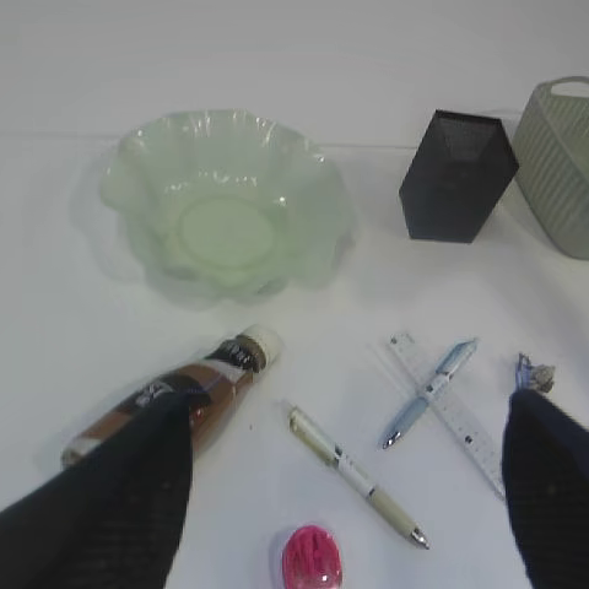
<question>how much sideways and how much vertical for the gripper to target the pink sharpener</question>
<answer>left: 2.2 cm, down: 24.4 cm</answer>
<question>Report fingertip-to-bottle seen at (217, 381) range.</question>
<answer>32.2 cm</answer>
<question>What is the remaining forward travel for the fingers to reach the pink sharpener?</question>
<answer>20.4 cm</answer>
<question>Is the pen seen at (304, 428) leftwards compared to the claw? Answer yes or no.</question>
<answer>yes</answer>
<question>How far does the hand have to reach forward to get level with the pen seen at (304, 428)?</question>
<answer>28.7 cm</answer>
